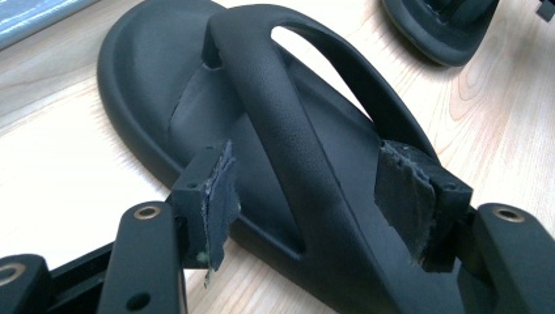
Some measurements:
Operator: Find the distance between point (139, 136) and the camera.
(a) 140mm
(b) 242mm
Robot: a
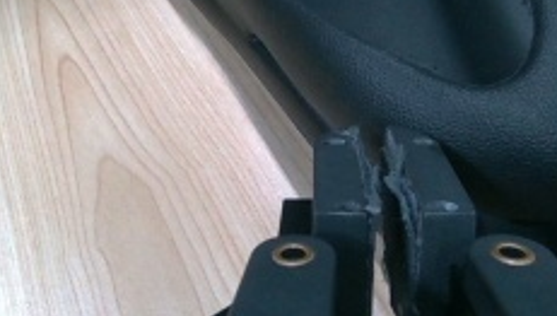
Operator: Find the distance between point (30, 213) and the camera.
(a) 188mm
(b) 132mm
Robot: a
